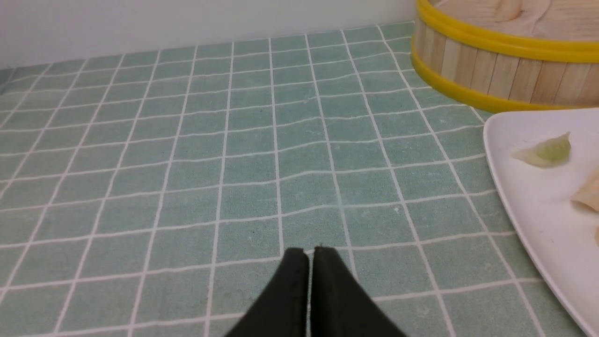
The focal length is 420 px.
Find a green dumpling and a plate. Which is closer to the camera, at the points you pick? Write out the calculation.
Green dumpling: at (548, 155), depth ≈ 32.8 cm
Plate: at (556, 223), depth ≈ 28.6 cm
Depths: 28.6 < 32.8
Answer: plate
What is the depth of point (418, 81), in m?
0.45
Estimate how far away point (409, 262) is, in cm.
27.9
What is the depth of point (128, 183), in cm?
36.2
